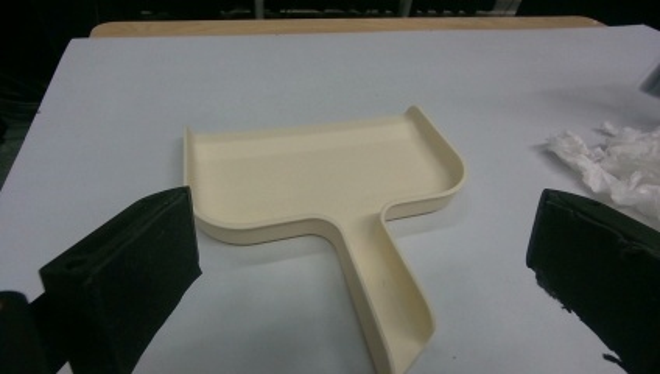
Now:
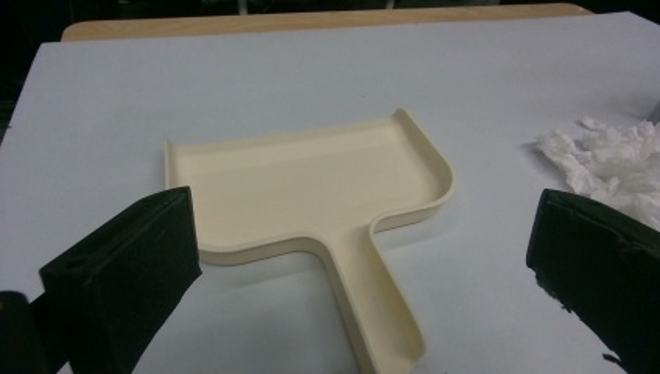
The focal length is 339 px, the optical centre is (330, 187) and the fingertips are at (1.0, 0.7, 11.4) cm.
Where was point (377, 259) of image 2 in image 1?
[389, 244]
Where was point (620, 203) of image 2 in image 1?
[639, 197]
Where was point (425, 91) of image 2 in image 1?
[438, 92]
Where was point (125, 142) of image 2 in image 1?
[146, 130]
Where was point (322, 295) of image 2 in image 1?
[333, 278]
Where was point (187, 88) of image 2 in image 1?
[207, 82]
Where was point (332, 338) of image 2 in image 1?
[341, 319]
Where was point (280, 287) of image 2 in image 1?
[292, 267]
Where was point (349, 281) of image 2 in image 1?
[360, 264]
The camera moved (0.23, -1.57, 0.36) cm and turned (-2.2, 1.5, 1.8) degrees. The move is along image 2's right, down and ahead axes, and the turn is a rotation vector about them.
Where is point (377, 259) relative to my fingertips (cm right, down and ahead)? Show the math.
Match in image 1: (389, 244)
Lens distortion: small
Corrected for the turn = (389, 244) rotated by (2.2, -1.5, -1.8) degrees = (381, 229)
Disparity in y = 229 - 259 = -30 px
Pixels from centre = 229 - 187 = 42 px
Depth = (focal length × move down - pixels from centre × move ahead) / disparity = (339 × (-1.57) - 42 × 0.36) / (-30) = (-532.23 - 15.12) / (-30) = -547.35 / (-30) = 18.2 cm
Right of the camera = (x - centre x) × depth / focal length = (377 - 330) × 18.2 / 339 = 2.5 cm
Down from the camera = (y - centre y) × depth / focal length = (259 - 187) × 18.2 / 339 = 3.9 cm
From the fingertips = (right, down, depth) - fingertips = (2.5, 3.9, 18.2) - (1.0, 0.7, 11.4) = (1.5, 3.2, 6.8) cm
Is that point where the fingertips would close? no
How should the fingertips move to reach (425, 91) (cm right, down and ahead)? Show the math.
Match in image 1: (438, 92)
Lens distortion: small
Corrected for the turn = (438, 92) rotated by (2.2, -1.5, -1.8) degrees = (426, 75)
Disparity in y = 75 - 91 = -16 px
Pixels from centre = 75 - 187 = -112 px
Depth = (focal length × move down - pixels from centre × move ahead) / disparity = (339 × (-1.57) - (-112) × 0.36) / (-16) = (-532.23 - (-40.32)) / (-16) = -491.91 / (-16) = 30.7 cm
Right of the camera = (x - centre x) × depth / focal length = (425 - 330) × 30.7 / 339 = 8.6 cm
Down from the camera = (y - centre y) × depth / focal length = (91 - 187) × 30.7 / 339 = -8.7 cm
From the fingertips = (right, down, depth) - fingertips = (8.6, -8.7, 30.7) - (1.0, 0.7, 11.4) = (7.6, -9.4, 19.3) cm
Is that point where the fingertips would close? no
